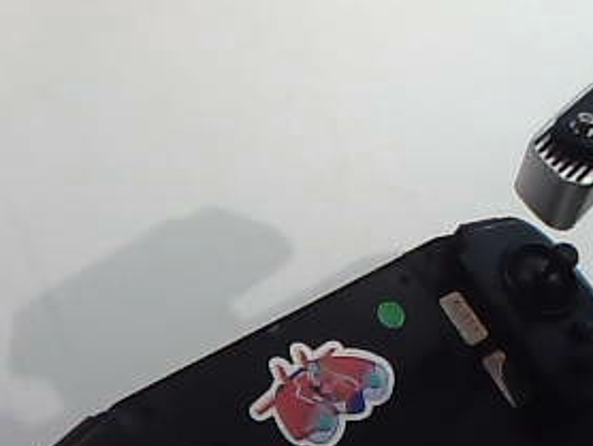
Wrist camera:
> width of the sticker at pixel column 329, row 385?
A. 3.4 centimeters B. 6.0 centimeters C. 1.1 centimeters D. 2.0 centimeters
A
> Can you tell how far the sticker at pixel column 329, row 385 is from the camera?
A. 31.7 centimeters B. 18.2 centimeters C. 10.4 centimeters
A
